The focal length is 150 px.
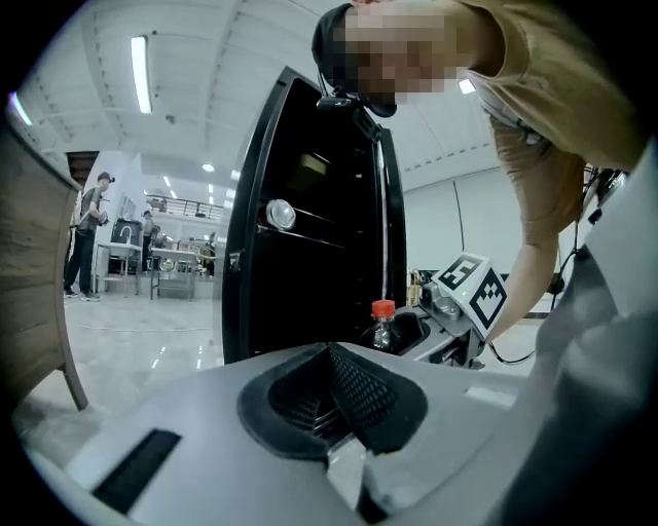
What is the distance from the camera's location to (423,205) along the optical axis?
9.769 ft

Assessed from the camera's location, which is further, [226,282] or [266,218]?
[266,218]

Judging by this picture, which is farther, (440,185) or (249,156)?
(440,185)

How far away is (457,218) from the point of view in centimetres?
245.8

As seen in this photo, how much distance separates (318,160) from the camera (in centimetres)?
44.9

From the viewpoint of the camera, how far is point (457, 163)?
2.218 meters

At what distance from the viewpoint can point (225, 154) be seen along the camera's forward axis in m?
2.392

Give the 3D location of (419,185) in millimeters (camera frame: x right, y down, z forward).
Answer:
(1995, -1712, 2918)

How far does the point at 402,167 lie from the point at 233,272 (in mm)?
3796

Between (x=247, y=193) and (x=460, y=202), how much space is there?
3637 mm

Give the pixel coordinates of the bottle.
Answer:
[381,325]

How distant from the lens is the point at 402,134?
6.544ft

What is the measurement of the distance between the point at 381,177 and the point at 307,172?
0.754ft

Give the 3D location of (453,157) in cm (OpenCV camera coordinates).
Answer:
(244.6, -207.4, 219.8)

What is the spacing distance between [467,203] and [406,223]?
1.342 meters

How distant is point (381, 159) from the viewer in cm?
43.2

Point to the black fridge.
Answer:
(308,257)

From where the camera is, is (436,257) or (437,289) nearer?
(437,289)

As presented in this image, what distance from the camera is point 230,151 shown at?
7.718 feet
